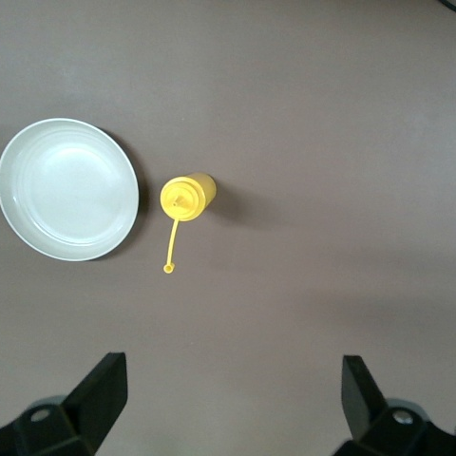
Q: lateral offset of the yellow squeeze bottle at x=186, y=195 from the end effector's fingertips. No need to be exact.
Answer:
Roughly 0.06 metres to the left.
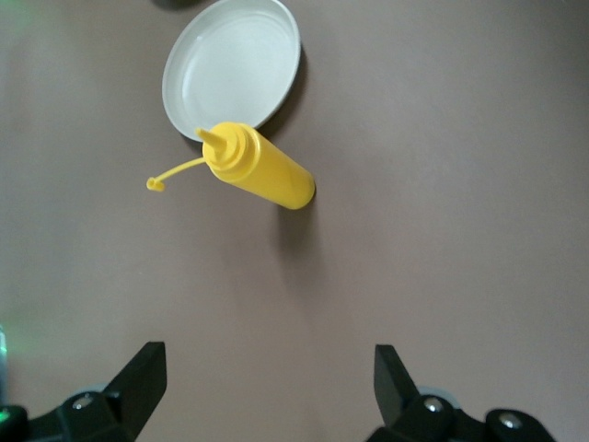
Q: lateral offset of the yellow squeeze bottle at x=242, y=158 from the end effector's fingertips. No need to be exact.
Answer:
Roughly 0.03 metres to the left.
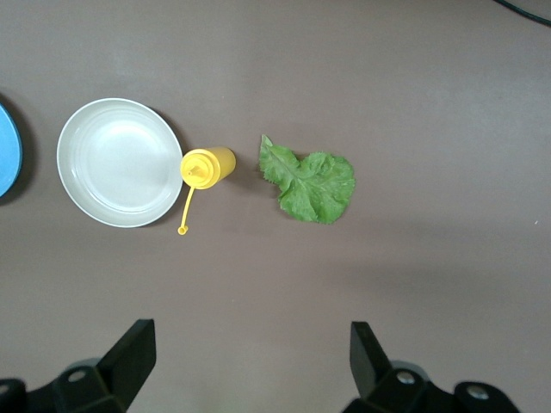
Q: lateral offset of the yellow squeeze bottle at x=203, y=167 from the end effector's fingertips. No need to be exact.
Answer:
Roughly 0.07 metres to the left.
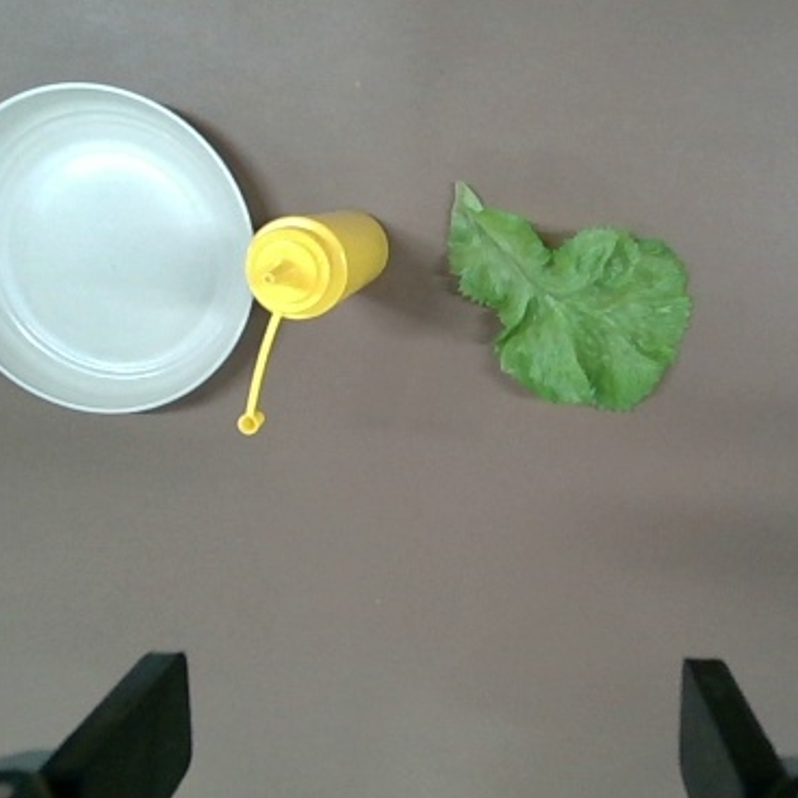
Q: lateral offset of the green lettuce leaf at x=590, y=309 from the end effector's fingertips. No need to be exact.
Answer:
Roughly 0.07 metres to the right.
